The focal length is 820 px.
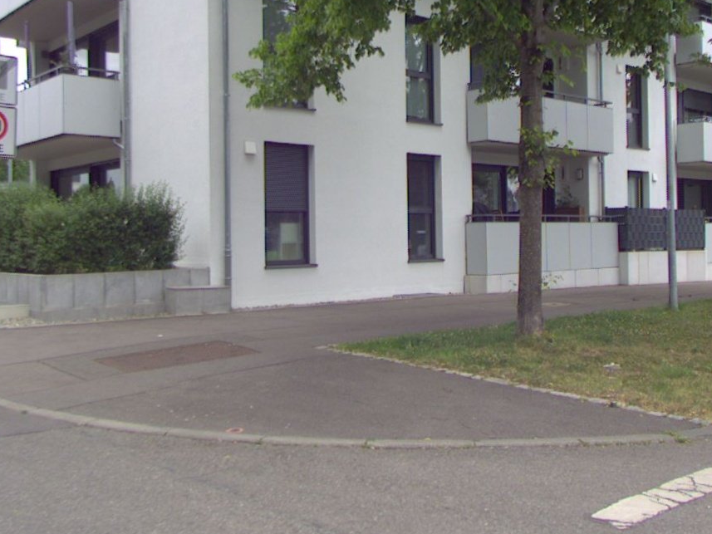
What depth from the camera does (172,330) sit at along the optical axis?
1098 cm

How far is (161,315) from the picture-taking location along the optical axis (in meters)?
12.6

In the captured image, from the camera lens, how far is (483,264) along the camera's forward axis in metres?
17.8

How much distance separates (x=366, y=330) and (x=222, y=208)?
4.07 metres

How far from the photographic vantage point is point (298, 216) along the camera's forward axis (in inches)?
618

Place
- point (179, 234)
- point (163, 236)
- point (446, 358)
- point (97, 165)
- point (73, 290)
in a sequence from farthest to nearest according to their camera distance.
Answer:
point (97, 165) → point (179, 234) → point (163, 236) → point (73, 290) → point (446, 358)

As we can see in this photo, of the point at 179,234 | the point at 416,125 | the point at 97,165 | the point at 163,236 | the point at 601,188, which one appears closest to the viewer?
the point at 163,236

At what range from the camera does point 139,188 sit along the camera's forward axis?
1278cm

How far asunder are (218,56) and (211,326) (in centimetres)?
495

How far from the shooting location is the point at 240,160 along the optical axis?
14139 millimetres

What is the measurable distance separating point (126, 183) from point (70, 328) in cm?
527

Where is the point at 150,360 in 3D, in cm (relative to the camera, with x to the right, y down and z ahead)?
(-222, 97, 891)

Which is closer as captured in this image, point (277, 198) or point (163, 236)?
point (163, 236)

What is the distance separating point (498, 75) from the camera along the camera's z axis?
39.5 feet

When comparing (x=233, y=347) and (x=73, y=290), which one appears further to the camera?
(x=73, y=290)

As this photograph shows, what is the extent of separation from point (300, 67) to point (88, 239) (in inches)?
194

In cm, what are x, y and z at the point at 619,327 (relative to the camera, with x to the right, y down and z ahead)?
(361, 79, 1153)

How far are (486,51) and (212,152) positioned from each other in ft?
15.6

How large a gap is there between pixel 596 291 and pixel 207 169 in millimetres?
8811

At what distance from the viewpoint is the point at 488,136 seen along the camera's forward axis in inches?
703

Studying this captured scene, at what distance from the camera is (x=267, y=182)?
1473cm

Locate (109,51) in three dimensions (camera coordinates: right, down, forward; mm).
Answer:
(-5599, -4692, 18306)

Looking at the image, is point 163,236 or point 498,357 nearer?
point 498,357
